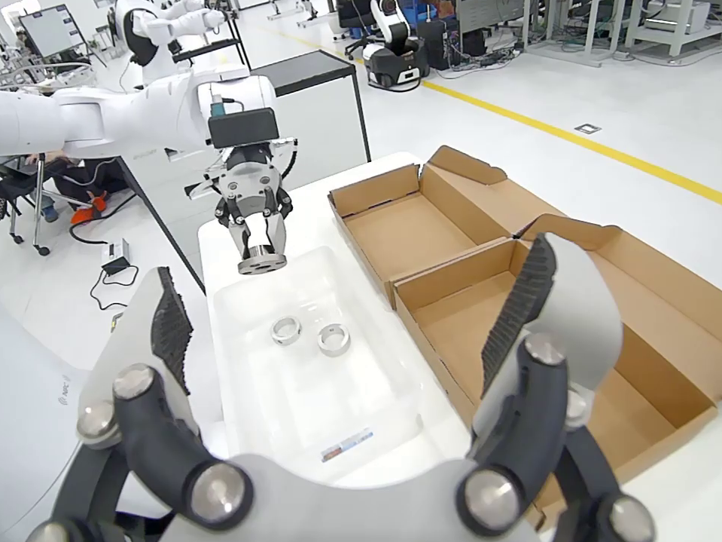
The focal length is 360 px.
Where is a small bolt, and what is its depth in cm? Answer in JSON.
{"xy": [134, 379], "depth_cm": 7.5}
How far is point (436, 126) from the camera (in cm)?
289.7
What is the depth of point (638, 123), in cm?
234.9
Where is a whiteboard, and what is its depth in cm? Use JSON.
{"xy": [54, 31], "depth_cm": 406.0}
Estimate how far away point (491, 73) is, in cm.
357.1
